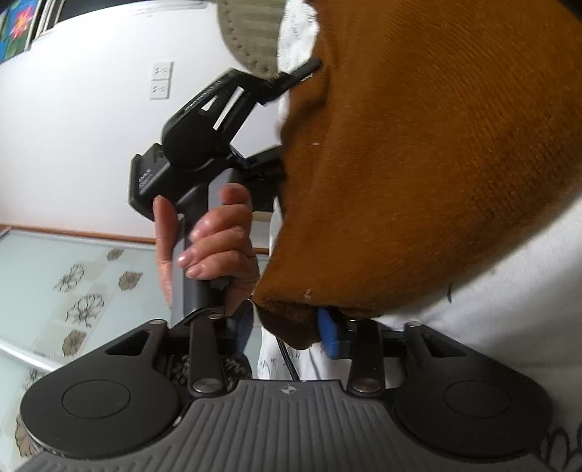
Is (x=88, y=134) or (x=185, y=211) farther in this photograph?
(x=88, y=134)

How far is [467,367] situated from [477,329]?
30mm

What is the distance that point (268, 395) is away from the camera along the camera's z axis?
0.175 feet

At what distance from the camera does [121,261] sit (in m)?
1.035

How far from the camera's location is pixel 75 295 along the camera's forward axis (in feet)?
2.516

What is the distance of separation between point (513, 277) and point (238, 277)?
180 mm

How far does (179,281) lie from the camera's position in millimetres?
195

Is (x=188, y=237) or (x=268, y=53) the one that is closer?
(x=188, y=237)

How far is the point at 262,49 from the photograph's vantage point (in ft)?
2.963

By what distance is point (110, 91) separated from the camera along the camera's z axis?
899 millimetres

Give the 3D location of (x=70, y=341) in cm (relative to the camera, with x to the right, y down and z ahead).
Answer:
(-67.3, 30.0, 58.4)

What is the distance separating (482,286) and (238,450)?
0.091 m

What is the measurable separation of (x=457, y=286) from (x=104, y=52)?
4.942ft

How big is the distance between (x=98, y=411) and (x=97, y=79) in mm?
1445

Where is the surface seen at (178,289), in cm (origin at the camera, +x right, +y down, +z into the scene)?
(-8.4, 3.5, 19.2)

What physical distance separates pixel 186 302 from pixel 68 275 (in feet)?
3.550

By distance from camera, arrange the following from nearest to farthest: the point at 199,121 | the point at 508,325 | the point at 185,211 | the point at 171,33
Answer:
the point at 508,325
the point at 199,121
the point at 185,211
the point at 171,33

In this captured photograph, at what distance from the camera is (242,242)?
208 mm

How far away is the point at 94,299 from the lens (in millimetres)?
783

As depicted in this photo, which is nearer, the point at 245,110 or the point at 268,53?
the point at 245,110

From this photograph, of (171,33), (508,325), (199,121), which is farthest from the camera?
(171,33)

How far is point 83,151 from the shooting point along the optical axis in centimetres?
98.0

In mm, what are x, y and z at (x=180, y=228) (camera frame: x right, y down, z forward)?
(-95, -13, 223)
